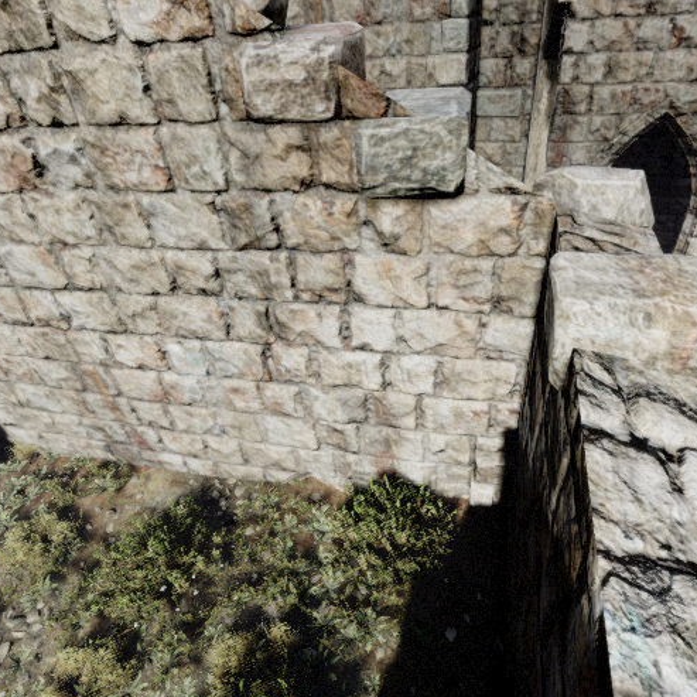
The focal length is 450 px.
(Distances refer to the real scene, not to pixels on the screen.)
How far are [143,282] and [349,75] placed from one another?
2.57 metres

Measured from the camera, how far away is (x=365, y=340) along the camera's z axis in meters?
3.94

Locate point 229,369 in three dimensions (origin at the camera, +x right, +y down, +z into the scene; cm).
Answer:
(-118, 21, 459)

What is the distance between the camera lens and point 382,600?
4295 mm

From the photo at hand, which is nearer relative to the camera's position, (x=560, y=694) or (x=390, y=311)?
(x=560, y=694)

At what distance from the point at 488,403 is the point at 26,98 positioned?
4.34 m

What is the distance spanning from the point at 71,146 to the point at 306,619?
448 cm

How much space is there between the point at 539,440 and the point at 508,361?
43.8 inches

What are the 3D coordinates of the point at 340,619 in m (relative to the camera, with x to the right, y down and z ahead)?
(-0.07, 2.46, 4.17)

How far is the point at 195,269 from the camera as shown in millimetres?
3916

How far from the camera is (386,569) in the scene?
4.27m

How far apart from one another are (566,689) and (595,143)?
780cm

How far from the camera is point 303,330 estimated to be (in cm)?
404

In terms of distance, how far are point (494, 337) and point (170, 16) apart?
3.10m

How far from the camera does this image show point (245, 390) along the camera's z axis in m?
4.73

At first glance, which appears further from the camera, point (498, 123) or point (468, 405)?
point (498, 123)

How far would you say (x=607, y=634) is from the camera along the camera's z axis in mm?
1229

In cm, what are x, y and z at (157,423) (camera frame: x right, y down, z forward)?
(-225, 88, 549)

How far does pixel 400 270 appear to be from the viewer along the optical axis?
3.44 metres

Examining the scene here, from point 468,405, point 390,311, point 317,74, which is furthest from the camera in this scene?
point 468,405

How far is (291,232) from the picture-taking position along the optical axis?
3.47 m

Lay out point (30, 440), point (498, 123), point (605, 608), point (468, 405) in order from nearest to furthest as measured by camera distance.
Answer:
point (605, 608)
point (468, 405)
point (30, 440)
point (498, 123)
